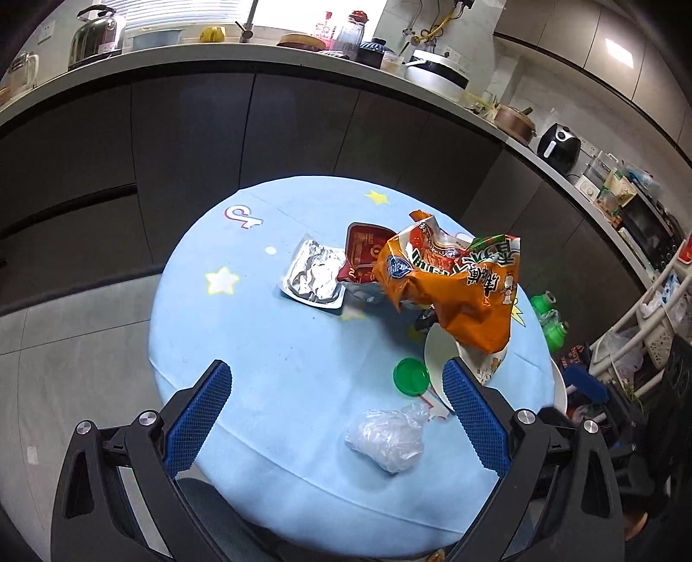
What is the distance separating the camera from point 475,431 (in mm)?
77

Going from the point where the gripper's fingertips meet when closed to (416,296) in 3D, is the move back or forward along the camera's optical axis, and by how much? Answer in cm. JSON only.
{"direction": "forward", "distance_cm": 6.9}

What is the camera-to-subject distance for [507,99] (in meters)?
1.333

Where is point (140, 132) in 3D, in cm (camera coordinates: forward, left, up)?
(45.6, 52.6, 41.7)

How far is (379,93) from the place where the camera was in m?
0.698

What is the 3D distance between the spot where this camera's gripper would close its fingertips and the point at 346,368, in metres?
0.108

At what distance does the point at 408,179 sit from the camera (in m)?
1.086

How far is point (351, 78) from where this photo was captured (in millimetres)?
619

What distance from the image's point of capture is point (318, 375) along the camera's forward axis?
0.220 meters

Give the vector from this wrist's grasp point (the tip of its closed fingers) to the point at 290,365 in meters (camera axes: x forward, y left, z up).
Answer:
(0.087, 0.042, -0.029)

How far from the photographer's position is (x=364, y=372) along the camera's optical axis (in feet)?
0.770

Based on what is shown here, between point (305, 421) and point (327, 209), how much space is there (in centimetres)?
30.3

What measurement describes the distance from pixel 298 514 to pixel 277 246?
10.80 inches

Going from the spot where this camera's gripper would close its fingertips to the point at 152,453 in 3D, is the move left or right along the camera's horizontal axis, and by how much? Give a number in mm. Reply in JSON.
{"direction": "left", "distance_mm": 51}

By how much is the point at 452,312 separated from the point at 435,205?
4.285 ft

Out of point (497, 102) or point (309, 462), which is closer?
point (309, 462)

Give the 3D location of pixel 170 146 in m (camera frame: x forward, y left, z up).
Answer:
(0.542, 0.465, 0.396)

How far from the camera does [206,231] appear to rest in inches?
11.42

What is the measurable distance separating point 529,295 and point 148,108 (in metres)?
1.843

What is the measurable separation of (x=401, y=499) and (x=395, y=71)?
1192 millimetres

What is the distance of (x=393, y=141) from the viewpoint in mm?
884

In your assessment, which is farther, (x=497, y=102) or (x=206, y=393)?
(x=497, y=102)

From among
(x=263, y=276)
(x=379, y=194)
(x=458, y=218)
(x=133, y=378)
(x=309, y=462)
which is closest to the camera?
(x=309, y=462)

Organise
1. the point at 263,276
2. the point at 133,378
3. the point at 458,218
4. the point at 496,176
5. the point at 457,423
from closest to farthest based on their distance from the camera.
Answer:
the point at 457,423
the point at 263,276
the point at 133,378
the point at 496,176
the point at 458,218

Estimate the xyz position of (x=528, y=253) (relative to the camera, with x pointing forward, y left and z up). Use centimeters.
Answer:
(120.4, -105.5, 20.7)

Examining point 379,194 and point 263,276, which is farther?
point 379,194

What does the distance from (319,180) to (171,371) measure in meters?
0.388
